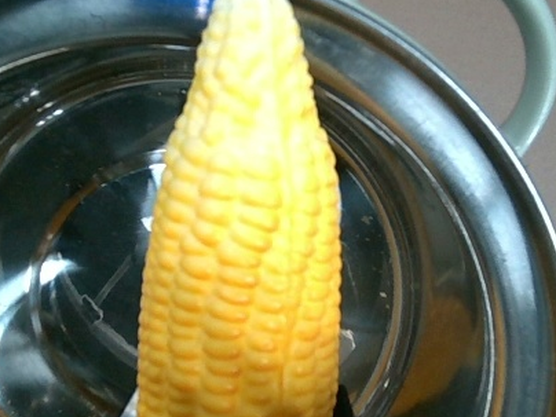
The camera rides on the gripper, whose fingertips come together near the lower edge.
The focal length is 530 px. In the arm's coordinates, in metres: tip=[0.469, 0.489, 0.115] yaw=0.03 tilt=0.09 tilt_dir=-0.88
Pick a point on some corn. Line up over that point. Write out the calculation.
Corn: at (237, 296)
Going straight down, the gripper lands at: (240, 408)
Error right in the image ≈ 0.001 m
Error up in the image ≈ 0.051 m
Image right, in the arm's axes = (cos(yaw), sin(yaw)) = (cos(0.03), sin(0.03)) = (1.000, 0.030)
Image up, in the arm's axes = (-sin(yaw), cos(yaw)) = (-0.030, 1.000)
Move = error right × image right + error up × image up = 0.001 × (1.000, 0.030) + 0.051 × (-0.030, 1.000) = (-0.001, 0.051) m
Goal = tip + move = (0.469, 0.489) + (-0.001, 0.051) = (0.468, 0.540) m
Length of the move = √((-0.001)² + 0.051²) = 0.051 m
Lined up before moving (within 0.02 m)? 0.051 ≥ 0.02, so no
